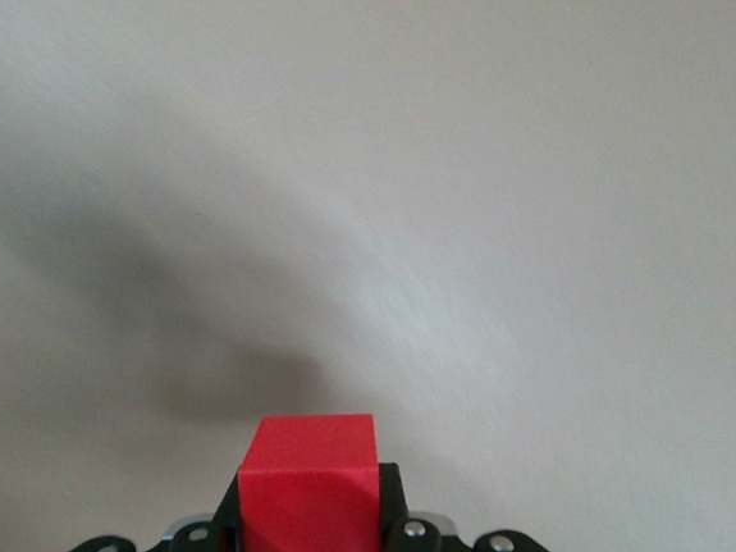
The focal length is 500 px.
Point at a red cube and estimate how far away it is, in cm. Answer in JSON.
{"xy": [311, 514], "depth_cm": 12.0}
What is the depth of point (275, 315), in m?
0.212
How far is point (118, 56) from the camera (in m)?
0.198
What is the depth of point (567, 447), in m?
0.229
